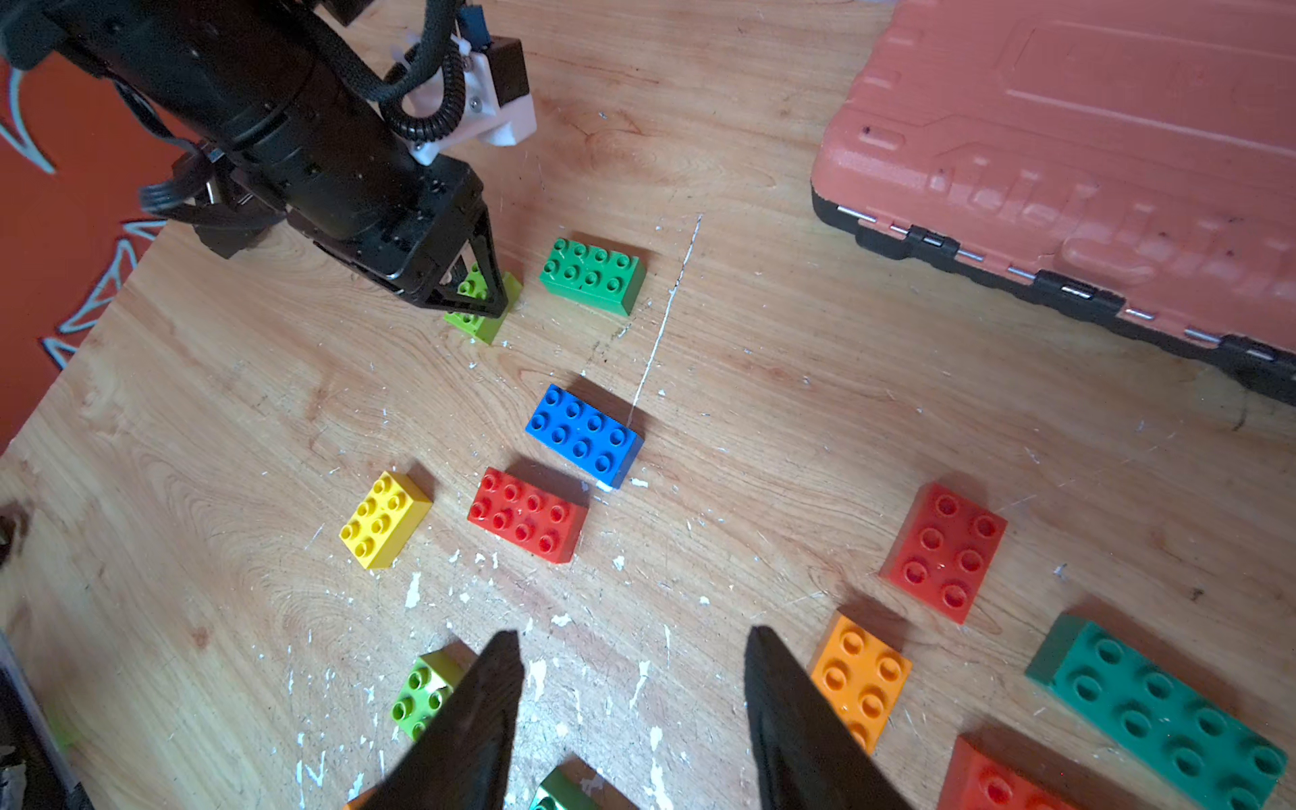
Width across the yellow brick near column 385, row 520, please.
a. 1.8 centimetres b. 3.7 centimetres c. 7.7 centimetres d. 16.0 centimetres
b
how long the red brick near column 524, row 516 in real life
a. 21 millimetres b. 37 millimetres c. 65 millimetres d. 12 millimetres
c
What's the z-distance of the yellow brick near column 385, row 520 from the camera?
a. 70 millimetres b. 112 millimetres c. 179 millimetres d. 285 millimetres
d
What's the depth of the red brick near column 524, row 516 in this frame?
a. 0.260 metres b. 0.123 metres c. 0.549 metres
a
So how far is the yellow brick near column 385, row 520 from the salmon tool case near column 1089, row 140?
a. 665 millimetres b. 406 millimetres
b
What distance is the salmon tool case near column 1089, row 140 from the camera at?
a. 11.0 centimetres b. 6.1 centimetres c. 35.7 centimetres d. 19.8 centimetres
d
